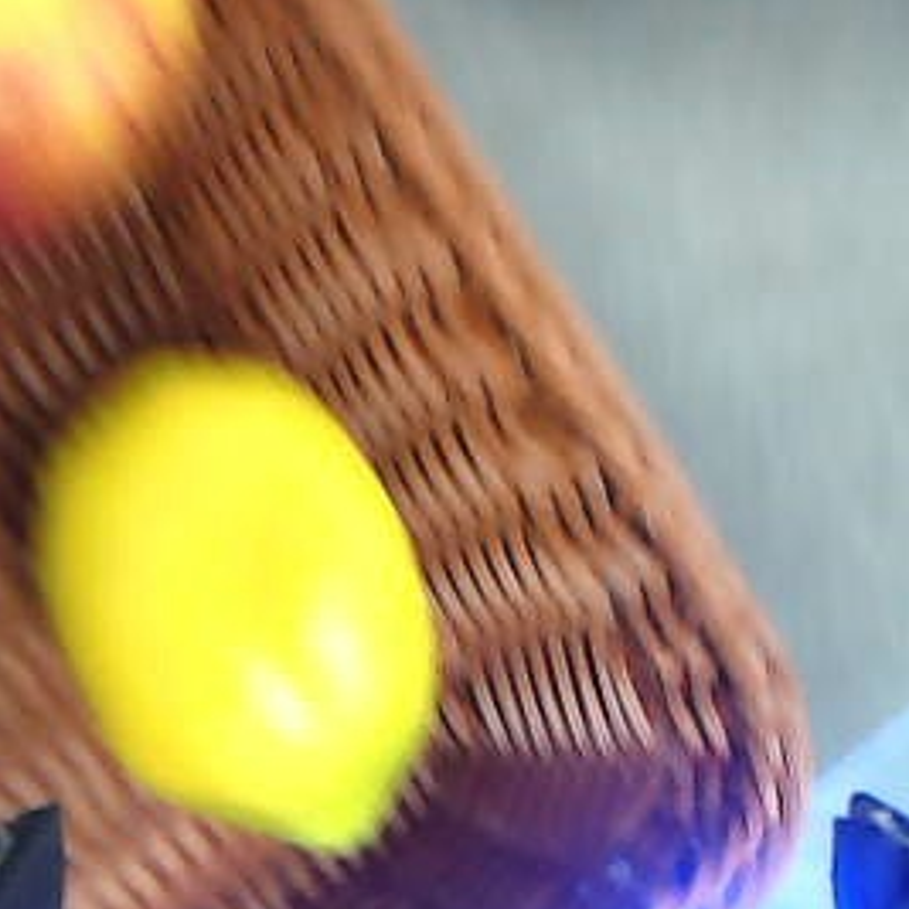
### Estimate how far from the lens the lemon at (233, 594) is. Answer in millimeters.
224 mm

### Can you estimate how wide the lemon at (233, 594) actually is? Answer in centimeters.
5.4 cm

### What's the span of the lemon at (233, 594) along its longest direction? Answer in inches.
3.3 in

